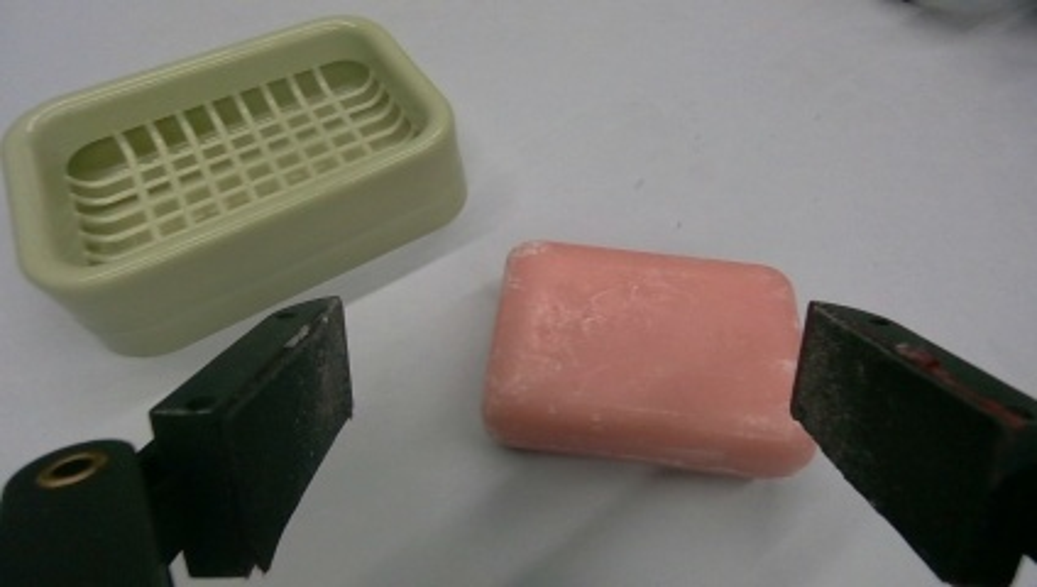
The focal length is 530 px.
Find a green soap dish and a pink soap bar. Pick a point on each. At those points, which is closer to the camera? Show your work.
Green soap dish: at (231, 172), depth ~ 17.0 cm
Pink soap bar: at (642, 360), depth ~ 12.4 cm
Comparison: 12.4 < 17.0
Closer: pink soap bar
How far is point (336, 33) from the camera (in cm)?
19.0
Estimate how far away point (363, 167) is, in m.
0.151
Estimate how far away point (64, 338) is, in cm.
15.6
